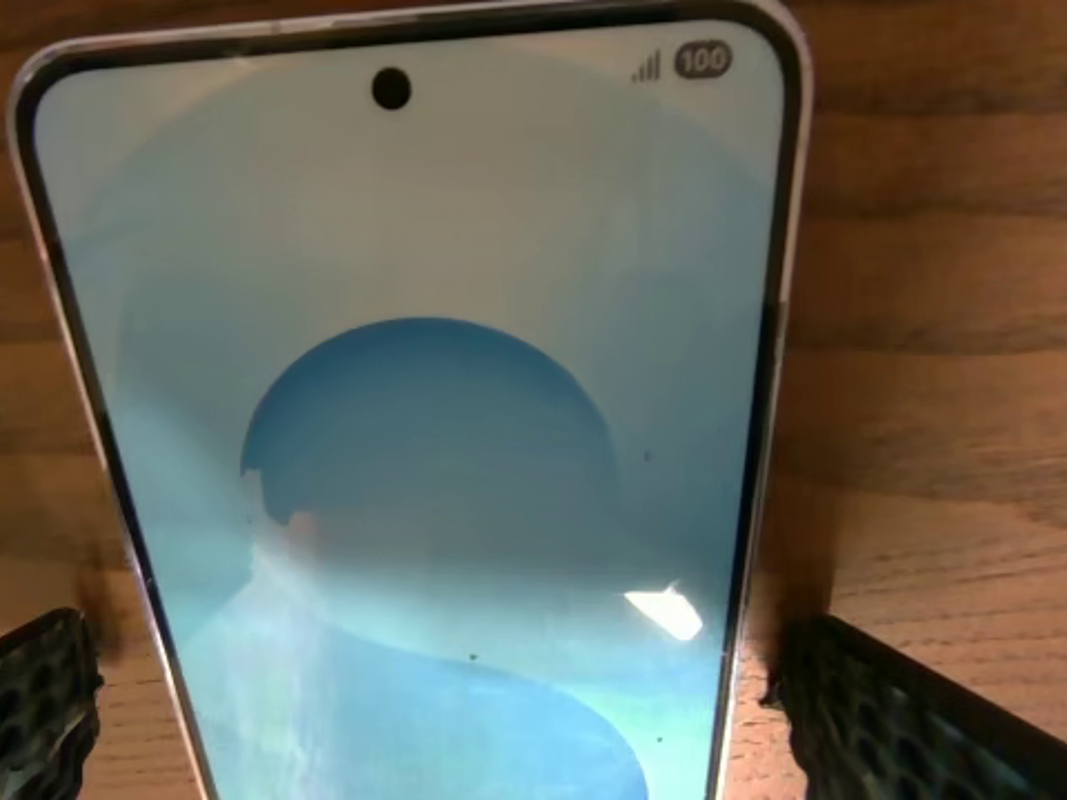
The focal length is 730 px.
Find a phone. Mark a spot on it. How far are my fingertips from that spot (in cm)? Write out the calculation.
Where the fingertips would meet: at (429, 657), depth ≈ 9.5 cm
Phone: at (414, 223), depth ≈ 7.1 cm
Ahead = object depth − fingertip depth = 7.1 − 9.5 = -2.4 cm
Right of the fingertips ≈ -0.1 cm
Down from the fingertips ≈ -5.1 cm
Straight-line distance = √(ahead² + right² + down²) = √((-2.4)² + (-0.1)² + (-5.1)²) = 5.6 cm
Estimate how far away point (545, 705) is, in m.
0.094
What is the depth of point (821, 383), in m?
0.079
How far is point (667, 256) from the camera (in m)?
0.072
